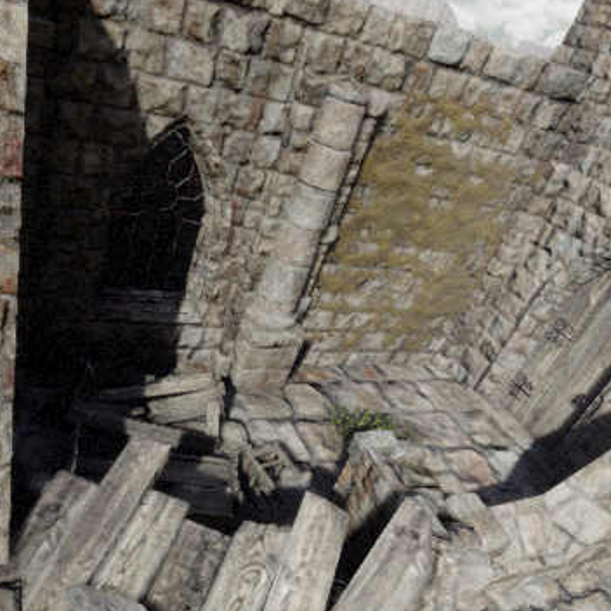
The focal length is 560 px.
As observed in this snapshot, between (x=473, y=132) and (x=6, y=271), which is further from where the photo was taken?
(x=473, y=132)

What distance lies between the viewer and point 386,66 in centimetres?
840

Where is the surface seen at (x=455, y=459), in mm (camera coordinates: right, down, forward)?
(2521, 2723, 10200)

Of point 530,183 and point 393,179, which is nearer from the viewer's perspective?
point 393,179

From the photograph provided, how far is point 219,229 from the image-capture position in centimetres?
868

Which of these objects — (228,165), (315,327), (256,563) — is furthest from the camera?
(315,327)

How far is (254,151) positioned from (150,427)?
427cm

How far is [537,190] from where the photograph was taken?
36.5ft

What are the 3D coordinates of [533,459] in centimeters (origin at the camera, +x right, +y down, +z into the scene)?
(408, 288, 1100)

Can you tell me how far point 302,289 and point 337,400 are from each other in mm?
2268

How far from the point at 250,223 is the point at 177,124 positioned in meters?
1.94

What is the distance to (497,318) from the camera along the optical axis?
1208cm

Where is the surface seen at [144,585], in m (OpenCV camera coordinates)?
(-1.42, 2.47, 4.56)

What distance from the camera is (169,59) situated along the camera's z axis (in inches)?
274

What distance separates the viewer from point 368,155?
9.07 m

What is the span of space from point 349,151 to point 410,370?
5659 millimetres

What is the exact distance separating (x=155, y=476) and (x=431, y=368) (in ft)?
27.7

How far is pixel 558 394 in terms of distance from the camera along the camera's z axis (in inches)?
439

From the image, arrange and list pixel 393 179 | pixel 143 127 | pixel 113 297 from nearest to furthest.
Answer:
pixel 143 127
pixel 113 297
pixel 393 179

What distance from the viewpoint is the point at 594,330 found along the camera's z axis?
1071 cm

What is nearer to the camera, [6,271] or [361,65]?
[6,271]

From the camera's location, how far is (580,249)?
35.3 feet

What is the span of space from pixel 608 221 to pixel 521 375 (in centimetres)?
323
